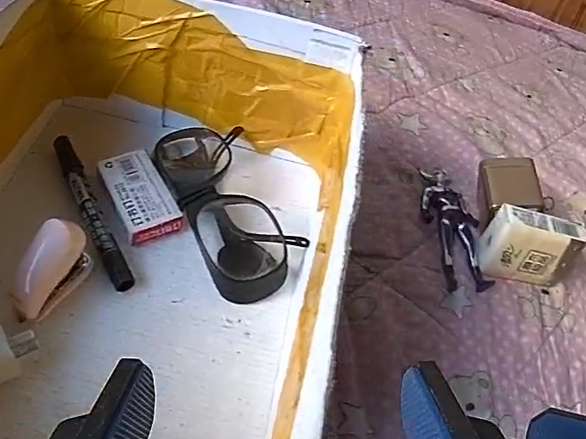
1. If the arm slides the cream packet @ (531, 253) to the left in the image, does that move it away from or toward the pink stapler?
Toward.
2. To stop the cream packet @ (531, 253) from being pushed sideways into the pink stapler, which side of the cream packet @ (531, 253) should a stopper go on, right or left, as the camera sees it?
Left.
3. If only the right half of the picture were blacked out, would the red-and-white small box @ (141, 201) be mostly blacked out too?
No.
